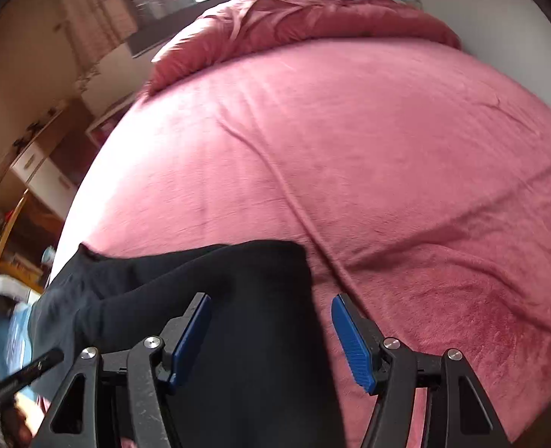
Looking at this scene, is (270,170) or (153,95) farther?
(153,95)

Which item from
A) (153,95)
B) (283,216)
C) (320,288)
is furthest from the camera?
(153,95)

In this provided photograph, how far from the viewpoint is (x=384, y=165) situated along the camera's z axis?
0.774ft

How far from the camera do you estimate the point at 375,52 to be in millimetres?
524

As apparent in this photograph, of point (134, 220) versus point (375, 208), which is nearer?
point (375, 208)

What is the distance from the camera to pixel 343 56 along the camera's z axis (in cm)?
52.3

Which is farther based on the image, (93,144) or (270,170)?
(93,144)

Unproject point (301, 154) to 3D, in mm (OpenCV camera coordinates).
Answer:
(32, -84, 273)

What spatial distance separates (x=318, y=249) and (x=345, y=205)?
5.3cm

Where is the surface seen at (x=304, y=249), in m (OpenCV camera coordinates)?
(0.025, 0.021, 0.196)

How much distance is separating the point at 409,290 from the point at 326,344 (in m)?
0.081

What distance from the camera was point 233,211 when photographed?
9.56 inches

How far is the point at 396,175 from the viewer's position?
0.736ft

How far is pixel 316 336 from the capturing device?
0.150m

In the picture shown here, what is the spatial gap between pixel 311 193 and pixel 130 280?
204 millimetres

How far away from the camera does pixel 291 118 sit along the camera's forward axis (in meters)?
0.333

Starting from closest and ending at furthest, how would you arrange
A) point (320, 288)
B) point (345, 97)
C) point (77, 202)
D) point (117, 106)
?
point (320, 288), point (345, 97), point (77, 202), point (117, 106)

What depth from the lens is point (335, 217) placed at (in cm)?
21.1

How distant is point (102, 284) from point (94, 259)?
0.055 meters

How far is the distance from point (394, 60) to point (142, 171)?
2.270 feet

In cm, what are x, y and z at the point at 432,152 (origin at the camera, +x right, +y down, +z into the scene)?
(19.8, -9.2, 23.4)

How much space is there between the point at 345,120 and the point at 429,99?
0.661 ft

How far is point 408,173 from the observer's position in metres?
0.223
